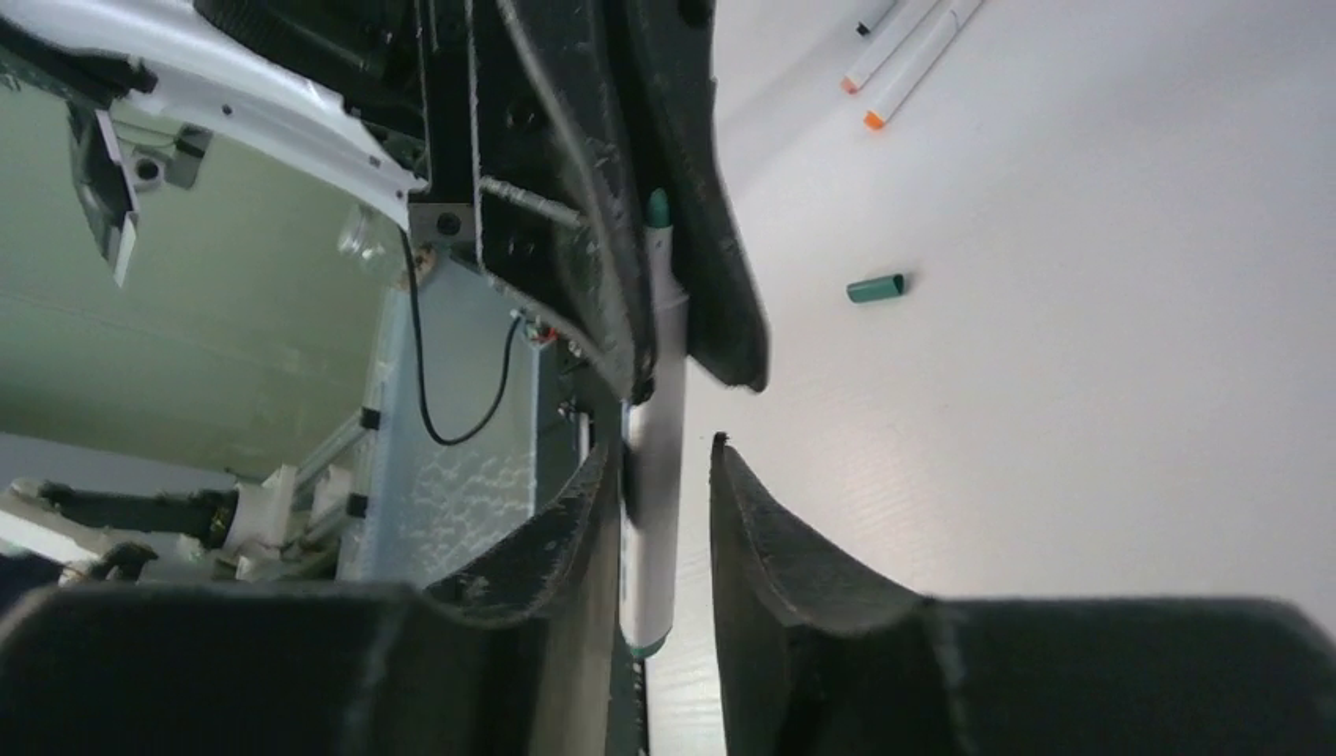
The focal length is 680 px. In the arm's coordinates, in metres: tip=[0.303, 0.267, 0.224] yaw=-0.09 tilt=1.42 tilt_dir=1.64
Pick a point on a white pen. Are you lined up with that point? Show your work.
White pen: at (651, 487)
Where the gripper would land if lowered vertically: (1033, 573)
Error right in the image ≈ 0.007 m, ignoring height (the point only appears left of the landing spot because of the viewpoint)
Error up in the image ≈ -0.011 m, ignoring height (the point only appears above the landing spot because of the viewpoint)
Image right, in the arm's axes = (cos(yaw), sin(yaw)) = (cos(-0.09), sin(-0.09)) = (0.996, -0.090)
Image up, in the arm's axes = (-sin(yaw), cos(yaw)) = (0.090, 0.996)
Move = error right · image right + error up · image up = 0.007 · (0.996, -0.090) + (-0.011) · (0.090, 0.996) = (0.006, -0.012) m
New position = tip + move = (0.303, 0.267) + (0.006, -0.012) = (0.309, 0.255) m
Length of the move = √(0.006² + (-0.012)²) = 0.013 m
Lined up (within 0.02 m)? 0.013 < 0.02, so yes
